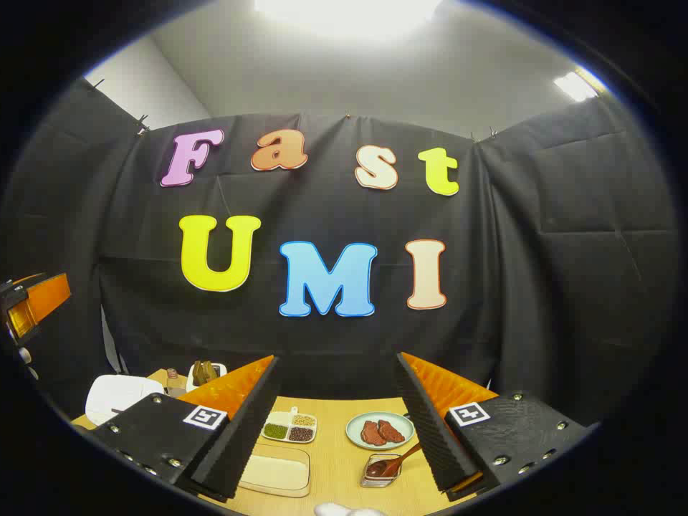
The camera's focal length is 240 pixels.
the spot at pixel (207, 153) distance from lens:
77.1 centimeters
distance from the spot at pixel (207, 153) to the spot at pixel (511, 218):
136.1 centimeters
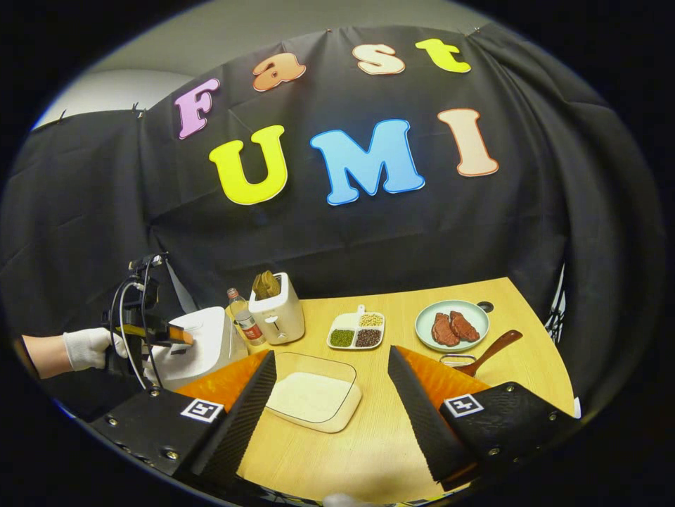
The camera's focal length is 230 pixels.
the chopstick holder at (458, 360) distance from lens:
40.5 centimeters
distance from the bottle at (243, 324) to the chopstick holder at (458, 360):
58.3 centimeters
